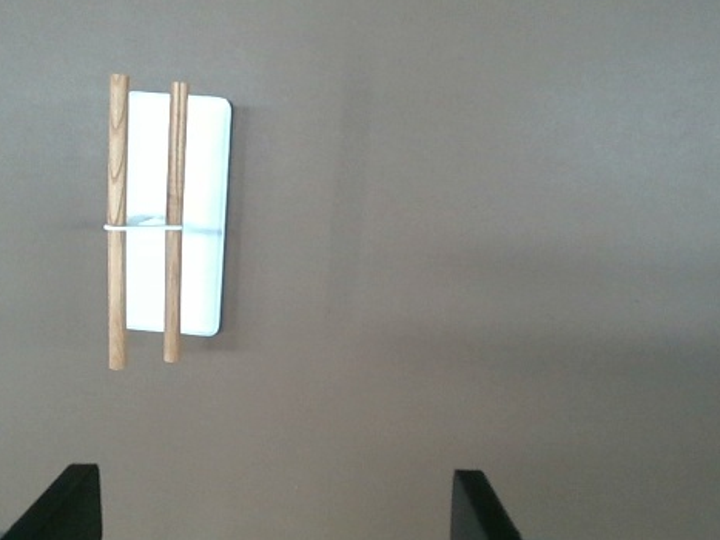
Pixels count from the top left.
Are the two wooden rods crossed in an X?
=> No, the two wooden rods run side by side, roughly parallel.
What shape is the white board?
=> Rectangular with rounded corners
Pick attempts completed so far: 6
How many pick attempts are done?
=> 6 pick attempts have been completed so far.
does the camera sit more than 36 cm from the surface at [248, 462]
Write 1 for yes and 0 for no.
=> 1
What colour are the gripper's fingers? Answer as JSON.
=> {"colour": "black"}
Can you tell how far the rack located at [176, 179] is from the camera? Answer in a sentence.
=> The rack located at [176, 179] appears at a camera distance of 49.4 cm.
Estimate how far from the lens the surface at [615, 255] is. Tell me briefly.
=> The depth at the surface at [615, 255] is 62.1 cm.
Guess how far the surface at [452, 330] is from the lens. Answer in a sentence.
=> The surface at [452, 330] appears at a camera distance of 62.8 cm.
